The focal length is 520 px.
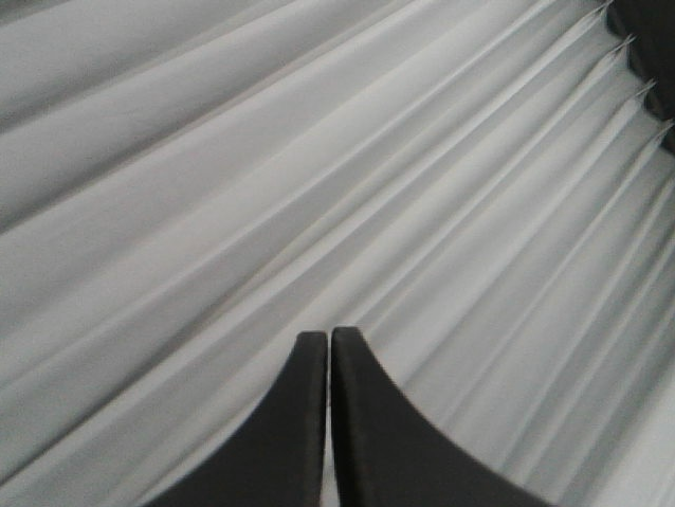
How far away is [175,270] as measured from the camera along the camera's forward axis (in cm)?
82.6

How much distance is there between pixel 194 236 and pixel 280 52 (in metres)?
0.37

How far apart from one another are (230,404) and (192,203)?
0.34 metres

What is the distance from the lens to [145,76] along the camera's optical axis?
0.79 metres

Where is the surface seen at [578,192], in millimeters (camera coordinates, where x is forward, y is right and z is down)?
(1361, 610, -157)

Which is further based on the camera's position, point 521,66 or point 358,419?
point 521,66

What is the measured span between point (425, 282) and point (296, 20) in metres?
0.56

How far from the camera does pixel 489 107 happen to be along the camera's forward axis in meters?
1.20

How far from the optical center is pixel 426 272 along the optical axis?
3.557ft

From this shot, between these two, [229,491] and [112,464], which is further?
[112,464]

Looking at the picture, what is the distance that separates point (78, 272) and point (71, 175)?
0.14 metres

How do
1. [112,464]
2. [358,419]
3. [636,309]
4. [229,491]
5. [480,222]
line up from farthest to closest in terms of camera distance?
[636,309] → [480,222] → [112,464] → [358,419] → [229,491]

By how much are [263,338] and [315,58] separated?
1.687 ft

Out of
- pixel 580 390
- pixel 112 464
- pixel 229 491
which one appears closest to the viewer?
pixel 229 491

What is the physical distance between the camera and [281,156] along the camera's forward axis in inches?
36.45

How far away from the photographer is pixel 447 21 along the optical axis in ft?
3.78

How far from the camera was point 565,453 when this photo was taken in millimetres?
1246

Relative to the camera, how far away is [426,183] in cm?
109.0

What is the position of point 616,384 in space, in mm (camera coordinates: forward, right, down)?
(1351, 689, 324)

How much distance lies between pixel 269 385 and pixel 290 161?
59.3 cm

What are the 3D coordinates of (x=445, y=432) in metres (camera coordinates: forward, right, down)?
(0.484, 0.096, 0.159)

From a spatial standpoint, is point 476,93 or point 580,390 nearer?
point 476,93

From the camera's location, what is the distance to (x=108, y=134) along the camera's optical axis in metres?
0.77
